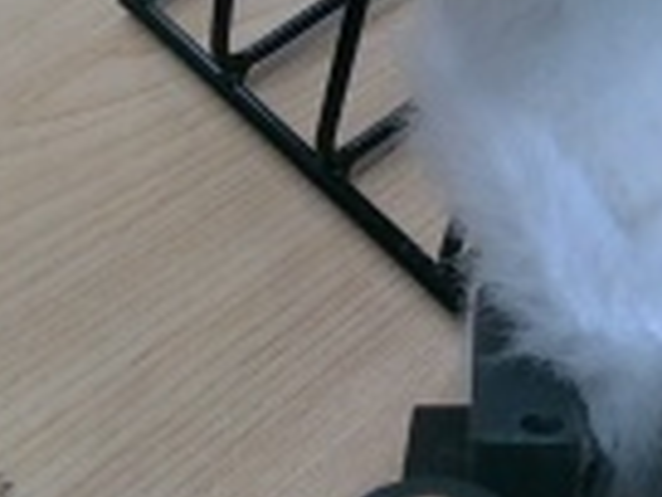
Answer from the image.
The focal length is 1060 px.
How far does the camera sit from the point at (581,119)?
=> 9.7 centimeters
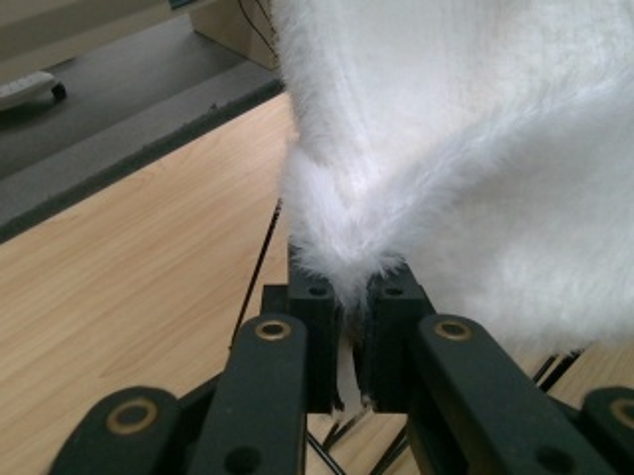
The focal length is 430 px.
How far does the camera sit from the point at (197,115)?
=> 149.7 centimeters
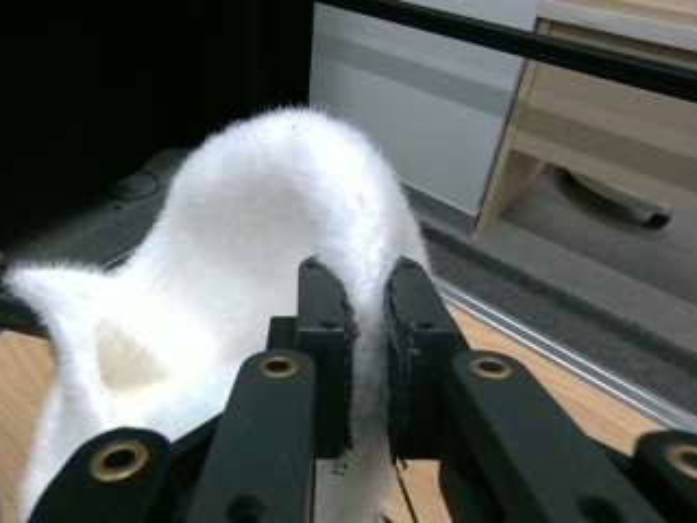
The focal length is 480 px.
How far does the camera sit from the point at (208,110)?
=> 168.9 centimeters
